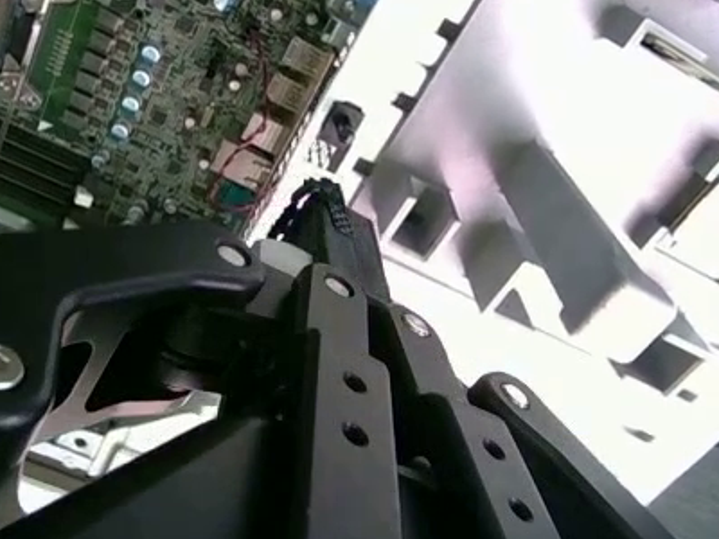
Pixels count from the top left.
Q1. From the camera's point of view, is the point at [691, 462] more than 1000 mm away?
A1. Nope

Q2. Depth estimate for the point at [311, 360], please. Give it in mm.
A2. Along the camera's viewing axis, the point at [311, 360] is 97 mm out.

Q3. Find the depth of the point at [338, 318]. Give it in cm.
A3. The point at [338, 318] lies at roughly 11.3 cm from the camera.

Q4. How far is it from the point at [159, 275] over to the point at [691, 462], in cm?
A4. distance from the point at [159, 275] to the point at [691, 462] is roughly 49.6 cm

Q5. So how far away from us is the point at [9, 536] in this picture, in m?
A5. The depth of the point at [9, 536] is 0.059 m.

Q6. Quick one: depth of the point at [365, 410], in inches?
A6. Seen from the camera, the point at [365, 410] lies at a depth of 3.6 in.

